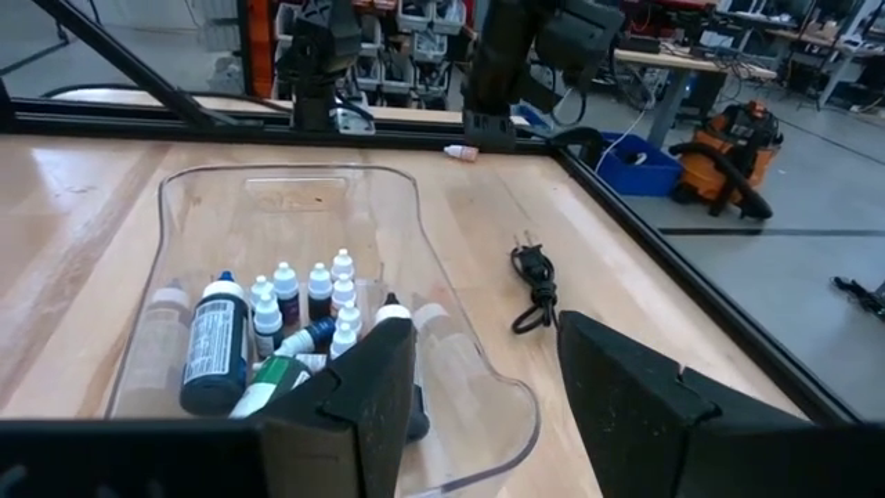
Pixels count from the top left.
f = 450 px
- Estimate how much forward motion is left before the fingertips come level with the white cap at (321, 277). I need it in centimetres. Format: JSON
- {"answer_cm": 19.6}
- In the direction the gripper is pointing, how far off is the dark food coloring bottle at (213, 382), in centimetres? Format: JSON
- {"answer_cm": 11.3}
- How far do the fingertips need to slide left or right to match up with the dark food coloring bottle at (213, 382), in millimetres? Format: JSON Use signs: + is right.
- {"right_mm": -141}
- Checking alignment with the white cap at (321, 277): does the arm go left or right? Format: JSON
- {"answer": "left"}
